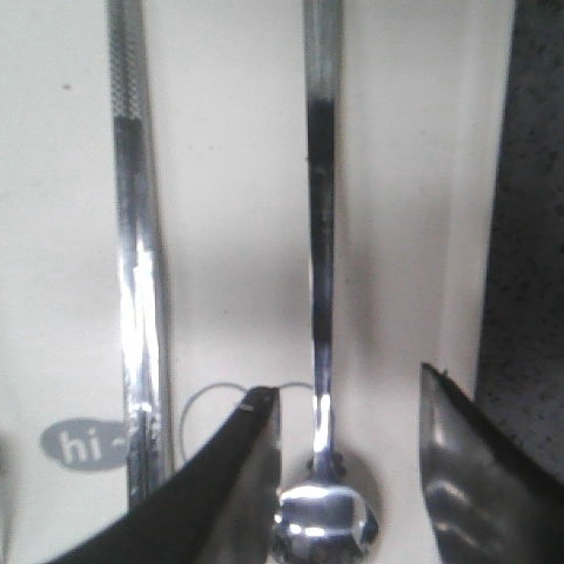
**Would the hand remain short of the spoon at column 324, row 522 following a 3.3 cm forward move along its axis?**
Yes

**camera image wise should i go up or down to be aiming at the spoon at column 324, row 522**
Down

